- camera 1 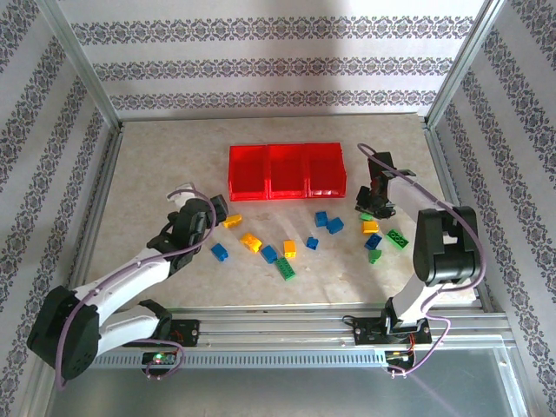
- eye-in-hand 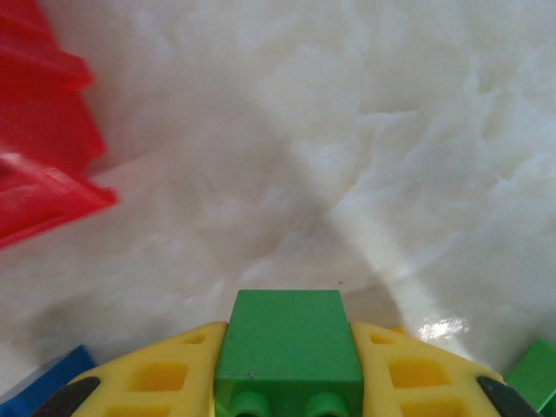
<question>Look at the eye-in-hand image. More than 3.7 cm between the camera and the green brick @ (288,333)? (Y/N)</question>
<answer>Y</answer>
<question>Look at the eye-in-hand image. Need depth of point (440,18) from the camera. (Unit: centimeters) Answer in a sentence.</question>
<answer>Point (440,18) sits 12.4 cm from the camera.</answer>
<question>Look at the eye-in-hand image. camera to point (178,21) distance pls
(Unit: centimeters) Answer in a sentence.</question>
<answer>The distance between the lens and point (178,21) is 13.7 cm.</answer>
